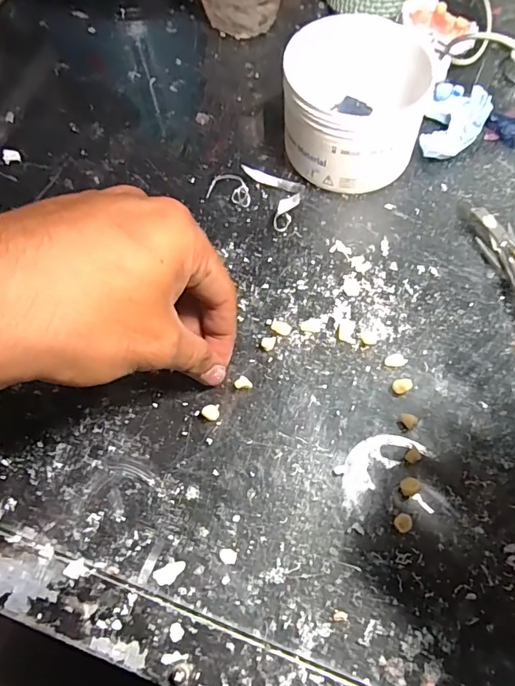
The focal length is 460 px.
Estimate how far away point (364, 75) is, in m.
0.273
